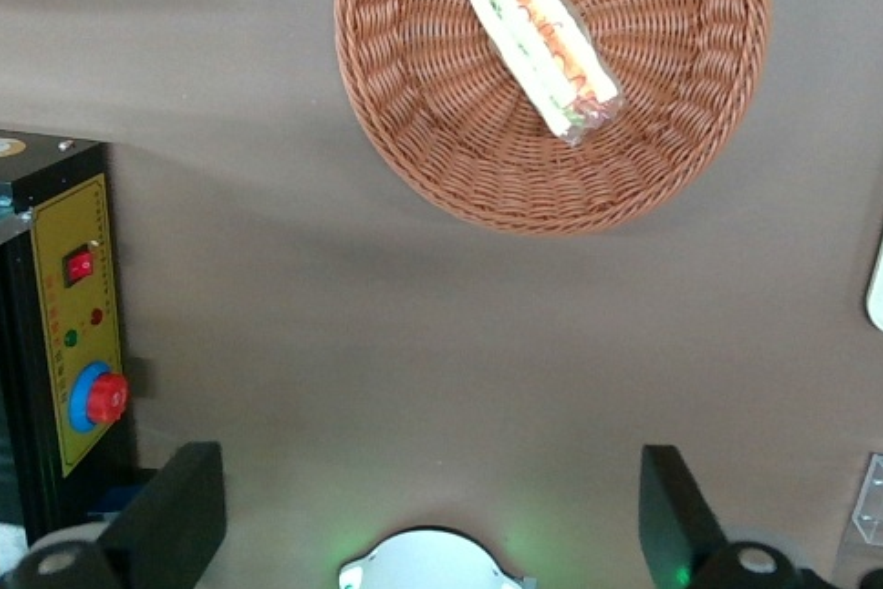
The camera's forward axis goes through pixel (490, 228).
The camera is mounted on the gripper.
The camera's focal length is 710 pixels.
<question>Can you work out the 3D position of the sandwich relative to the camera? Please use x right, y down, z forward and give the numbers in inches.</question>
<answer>(1.2, -4.8, 17.6)</answer>
